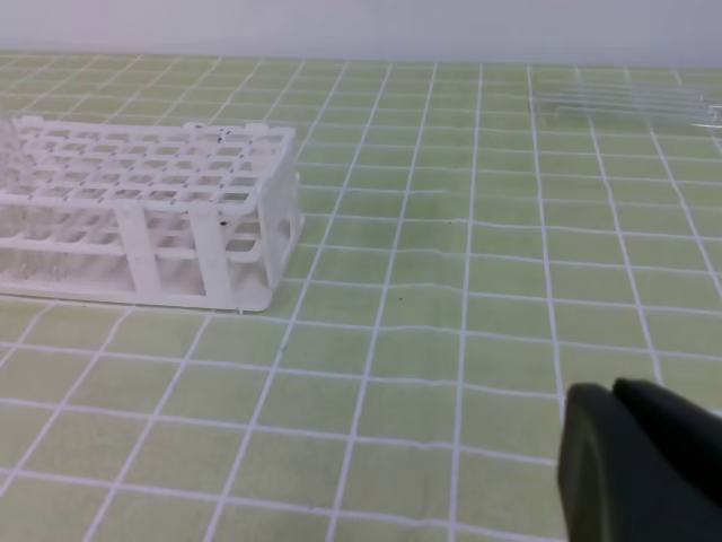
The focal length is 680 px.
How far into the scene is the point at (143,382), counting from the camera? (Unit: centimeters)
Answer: 34.2 cm
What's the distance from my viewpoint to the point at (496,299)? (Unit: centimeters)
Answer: 39.0 cm
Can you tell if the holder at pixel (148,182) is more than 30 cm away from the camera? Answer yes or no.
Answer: yes
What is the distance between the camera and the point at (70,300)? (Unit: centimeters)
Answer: 40.0 cm
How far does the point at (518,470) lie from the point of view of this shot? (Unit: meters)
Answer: 0.290 m
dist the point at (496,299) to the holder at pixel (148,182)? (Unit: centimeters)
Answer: 20.5 cm
